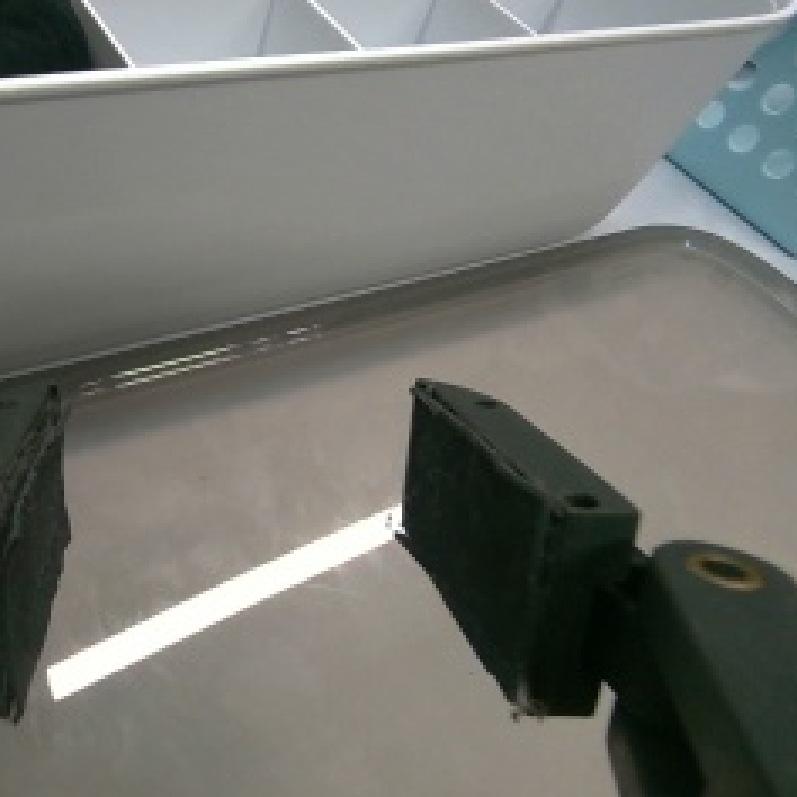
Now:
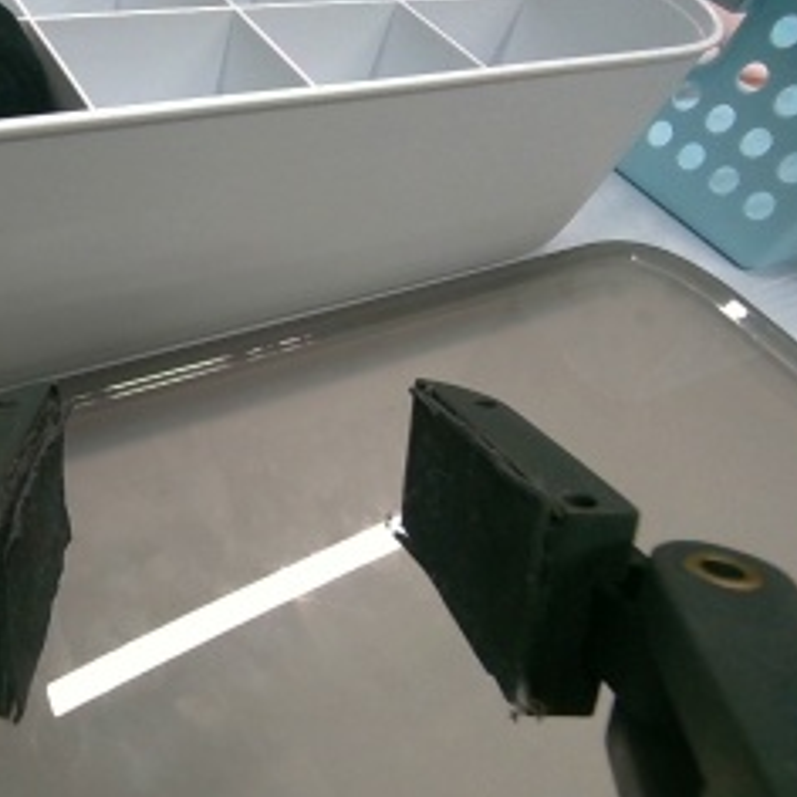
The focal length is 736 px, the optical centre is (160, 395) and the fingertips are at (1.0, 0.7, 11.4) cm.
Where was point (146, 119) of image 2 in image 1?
[181, 81]
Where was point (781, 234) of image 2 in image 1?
out of view
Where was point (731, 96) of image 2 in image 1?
[791, 75]
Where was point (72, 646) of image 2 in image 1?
[76, 631]
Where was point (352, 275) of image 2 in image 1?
[382, 258]
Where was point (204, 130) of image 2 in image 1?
[239, 95]
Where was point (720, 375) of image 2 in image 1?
[769, 366]
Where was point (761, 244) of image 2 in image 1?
out of view
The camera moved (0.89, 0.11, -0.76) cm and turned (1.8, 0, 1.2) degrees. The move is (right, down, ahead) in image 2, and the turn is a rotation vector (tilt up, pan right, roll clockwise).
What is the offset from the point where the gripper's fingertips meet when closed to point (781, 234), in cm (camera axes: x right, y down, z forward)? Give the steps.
Match in image 1: out of view, so can't triangulate
Depth: about 25.4 cm
Right of the camera: about 21.7 cm
Down from the camera: about -5.6 cm
From the fingertips = (right, down, depth) - fingertips = (21.7, -5.6, 25.4) - (1.0, 0.7, 11.4) = (20.7, -6.3, 14.0) cm
Would the fingertips close on that exact spot? no
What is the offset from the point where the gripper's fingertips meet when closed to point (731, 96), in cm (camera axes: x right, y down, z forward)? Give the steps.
Match in image 1: (791, 75)
Lens distortion: small
Corrected for the turn = (791, 75) rotated by (-1.8, 0, -1.2) degrees = (776, 89)
Parallax in x = 776 - 731 = 45 px
Pixels from centre = 776 - 160 = 616 px
Depth = (focal length * move right - pixels from centre * move ahead) / parallax = (736 * 0.89 - 616 * (-0.76)) / 45 = (655.04 - (-468.16)) / 45 = 1123.2 / 45 = 25.0 cm
Right of the camera: about 19.6 cm
Down from the camera: about -10.3 cm
From the fingertips = (right, down, depth) - fingertips = (19.6, -10.3, 25.0) - (1.0, 0.7, 11.4) = (18.6, -11.0, 13.6) cm
Would the fingertips close on that exact spot? no
